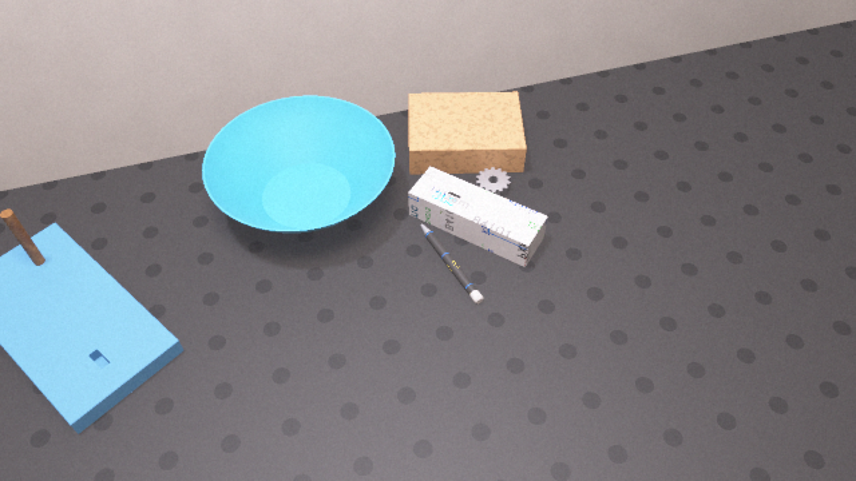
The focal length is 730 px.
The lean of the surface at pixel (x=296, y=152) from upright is 45°.
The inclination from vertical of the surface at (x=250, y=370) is 90°.
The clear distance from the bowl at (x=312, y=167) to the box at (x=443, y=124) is 2.3 centimeters.
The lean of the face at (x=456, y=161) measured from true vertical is 0°.
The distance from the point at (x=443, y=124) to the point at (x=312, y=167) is 12.4 centimeters.
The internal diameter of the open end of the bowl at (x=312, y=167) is 15.4 centimeters.
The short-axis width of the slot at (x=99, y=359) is 0.7 centimeters.
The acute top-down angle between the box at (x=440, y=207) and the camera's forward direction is 59°.
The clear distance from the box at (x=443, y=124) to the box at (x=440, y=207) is 1.8 centimeters.
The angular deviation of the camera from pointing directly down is 39°.
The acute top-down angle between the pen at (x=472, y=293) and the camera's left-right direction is 60°.
